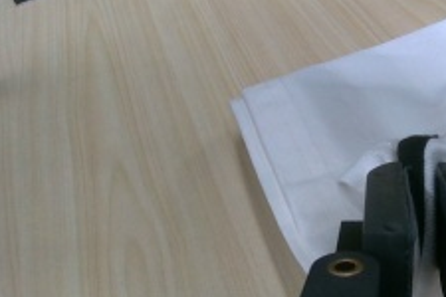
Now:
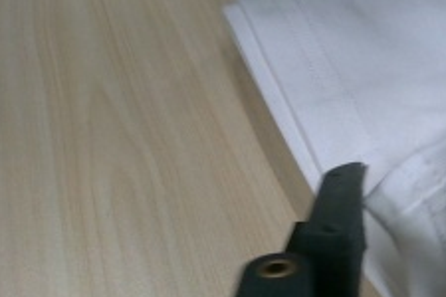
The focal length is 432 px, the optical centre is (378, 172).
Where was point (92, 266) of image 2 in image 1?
out of view
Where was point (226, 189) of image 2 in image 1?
[226, 261]
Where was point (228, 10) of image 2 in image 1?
[234, 103]
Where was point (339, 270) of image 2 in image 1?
on the gripper
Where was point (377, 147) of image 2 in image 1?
hidden
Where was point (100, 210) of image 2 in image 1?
[114, 279]
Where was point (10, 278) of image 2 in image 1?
out of view
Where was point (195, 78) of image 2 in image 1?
[203, 158]
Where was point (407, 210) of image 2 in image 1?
hidden
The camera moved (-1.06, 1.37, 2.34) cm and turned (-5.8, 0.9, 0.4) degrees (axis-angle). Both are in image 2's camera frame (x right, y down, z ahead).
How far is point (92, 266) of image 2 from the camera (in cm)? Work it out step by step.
Same point in image 1: out of view, so can't triangulate
Depth by eye ≈ 15.1 cm
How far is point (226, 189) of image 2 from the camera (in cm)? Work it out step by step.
Same point in image 1: (226, 261)
Lens distortion: small
With the camera's turn undone = (226, 261) rotated by (5.8, -0.9, -0.4) degrees = (221, 218)
Parallax in y = 218 - 189 = 29 px
Pixels from centre = 218 - 172 = 46 px
Depth = (focal length · move down - pixels from centre · move ahead) / parallax = (432 · 1.37 - 46 · 2.34) / 29 = (591.84 - 107.64) / 29 = 484.2 / 29 = 16.7 cm
